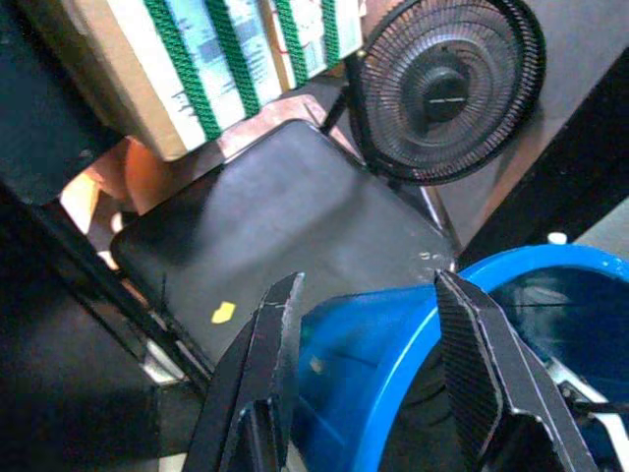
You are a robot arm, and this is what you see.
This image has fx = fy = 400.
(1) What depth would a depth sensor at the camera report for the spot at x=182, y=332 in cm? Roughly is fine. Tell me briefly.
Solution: The camera is 53 centimeters from the spot at x=182, y=332.
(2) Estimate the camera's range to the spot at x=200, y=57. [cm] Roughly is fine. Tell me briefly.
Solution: I'd say 27 centimeters.
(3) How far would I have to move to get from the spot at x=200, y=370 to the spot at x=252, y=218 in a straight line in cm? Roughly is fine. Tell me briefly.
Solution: About 23 centimeters.
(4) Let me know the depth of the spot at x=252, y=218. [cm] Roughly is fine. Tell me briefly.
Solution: 61 centimeters from the camera.
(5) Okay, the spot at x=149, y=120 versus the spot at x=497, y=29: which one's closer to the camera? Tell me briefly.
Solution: It looks like the spot at x=149, y=120 is nearer.
